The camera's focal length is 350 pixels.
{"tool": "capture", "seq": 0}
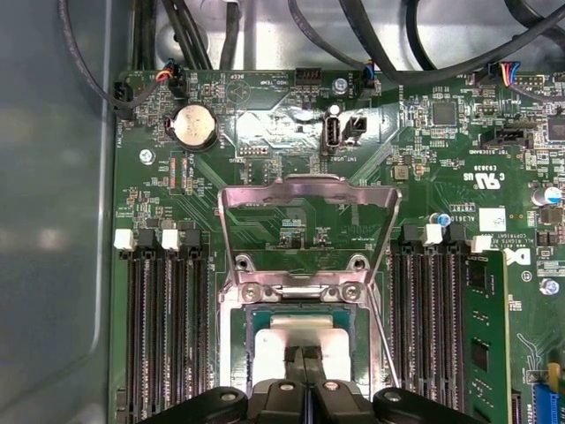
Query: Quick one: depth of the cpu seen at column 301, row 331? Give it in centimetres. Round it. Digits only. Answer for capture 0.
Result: 16
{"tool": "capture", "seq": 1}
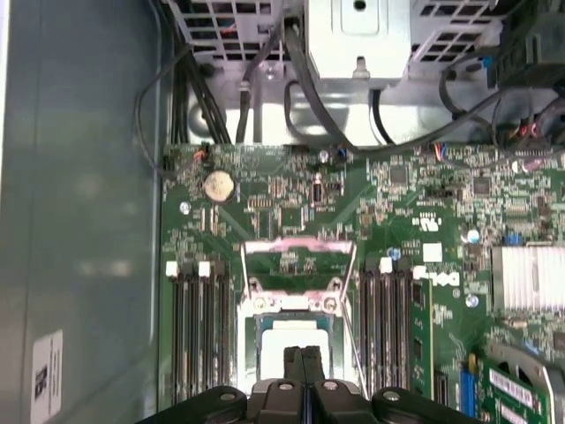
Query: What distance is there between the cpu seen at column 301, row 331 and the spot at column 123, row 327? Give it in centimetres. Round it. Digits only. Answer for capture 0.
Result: 8
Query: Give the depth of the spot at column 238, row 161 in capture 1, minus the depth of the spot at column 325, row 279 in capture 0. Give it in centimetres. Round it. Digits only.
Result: 8
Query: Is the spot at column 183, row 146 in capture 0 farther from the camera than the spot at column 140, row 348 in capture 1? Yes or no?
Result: No.
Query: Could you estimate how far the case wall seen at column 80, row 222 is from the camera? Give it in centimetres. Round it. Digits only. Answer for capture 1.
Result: 15
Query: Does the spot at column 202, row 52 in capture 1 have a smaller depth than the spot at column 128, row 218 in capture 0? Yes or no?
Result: No.
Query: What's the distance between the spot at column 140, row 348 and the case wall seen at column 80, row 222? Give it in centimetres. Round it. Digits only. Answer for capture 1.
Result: 10
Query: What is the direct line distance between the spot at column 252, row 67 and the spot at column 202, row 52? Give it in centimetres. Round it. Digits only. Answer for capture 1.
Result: 4
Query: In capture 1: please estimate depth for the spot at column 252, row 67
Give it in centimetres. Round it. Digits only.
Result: 25
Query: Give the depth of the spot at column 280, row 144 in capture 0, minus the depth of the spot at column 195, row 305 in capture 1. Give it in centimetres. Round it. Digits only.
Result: -6
